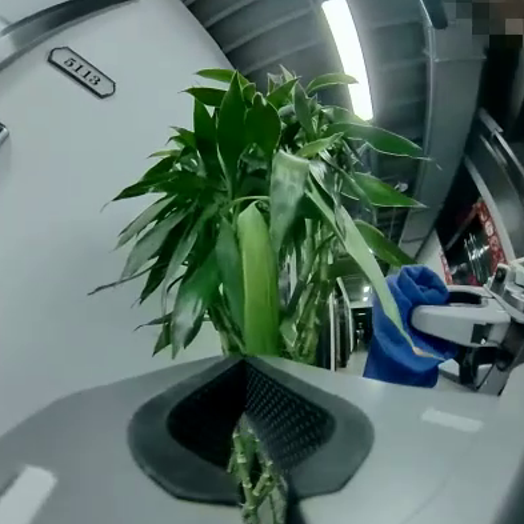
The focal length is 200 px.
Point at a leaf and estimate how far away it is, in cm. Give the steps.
Location: (256, 279)
Edges: (243, 281), (276, 279)
Span in pixels = √((276 - 243)² + (281 - 279)²) = 33 px
Real span ≈ 3.0 cm
Depth = focal length · real span / span in pixels = 200 · 3.0 / 33 = 18.2 cm
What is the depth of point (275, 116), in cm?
27.5
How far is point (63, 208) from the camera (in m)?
0.39
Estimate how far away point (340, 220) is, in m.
0.16
